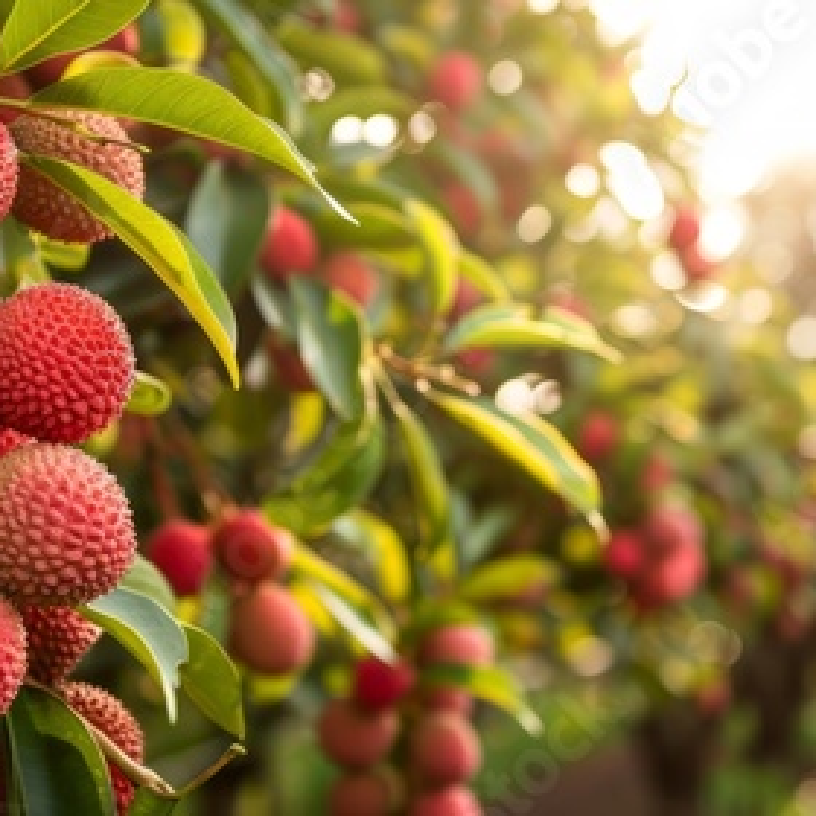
Please tell me the depth of the green leaf at (185, 112) as seen from the camera. (in cm) Round it. Answer: roughly 50 cm
